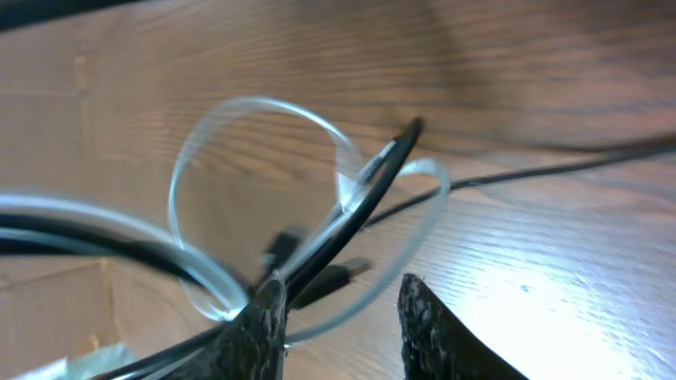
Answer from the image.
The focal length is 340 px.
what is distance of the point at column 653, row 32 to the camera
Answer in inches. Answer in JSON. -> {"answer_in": 6.0}
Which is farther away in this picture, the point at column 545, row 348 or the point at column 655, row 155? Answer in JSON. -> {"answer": "point at column 545, row 348"}
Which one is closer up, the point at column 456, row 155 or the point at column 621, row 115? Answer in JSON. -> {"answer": "point at column 621, row 115"}
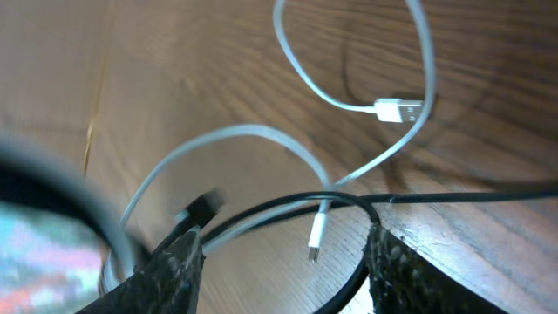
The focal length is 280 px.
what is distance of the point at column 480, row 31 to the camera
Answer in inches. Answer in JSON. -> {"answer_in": 5.4}
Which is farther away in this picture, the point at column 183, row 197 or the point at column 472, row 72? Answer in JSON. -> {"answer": "point at column 183, row 197"}
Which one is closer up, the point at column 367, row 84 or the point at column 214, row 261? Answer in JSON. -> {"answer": "point at column 367, row 84"}
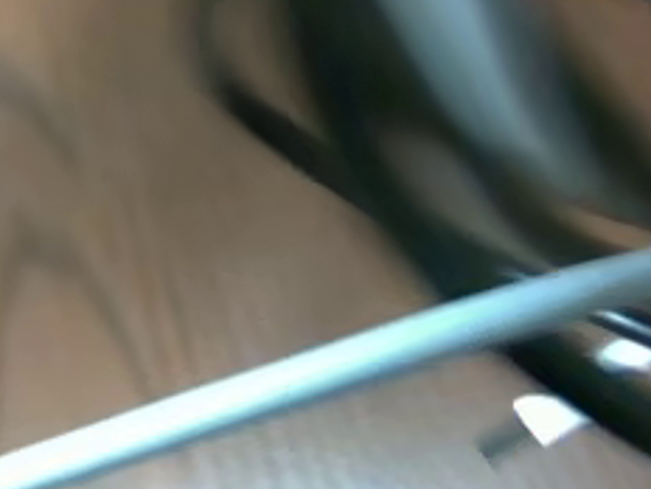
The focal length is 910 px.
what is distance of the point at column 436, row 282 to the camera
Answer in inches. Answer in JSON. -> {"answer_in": 10.1}
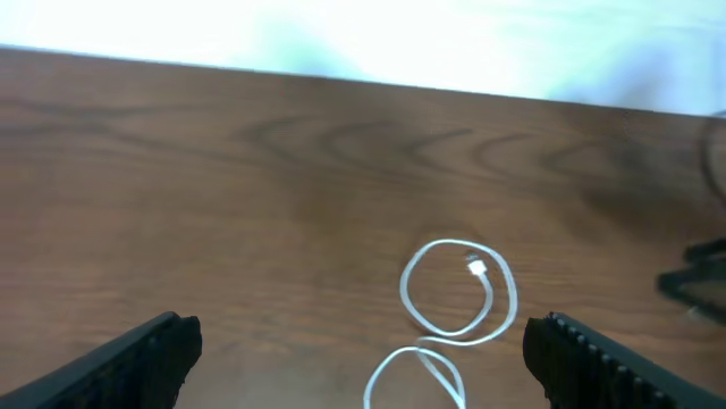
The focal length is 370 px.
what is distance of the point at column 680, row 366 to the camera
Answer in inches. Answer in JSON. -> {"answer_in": 16.8}
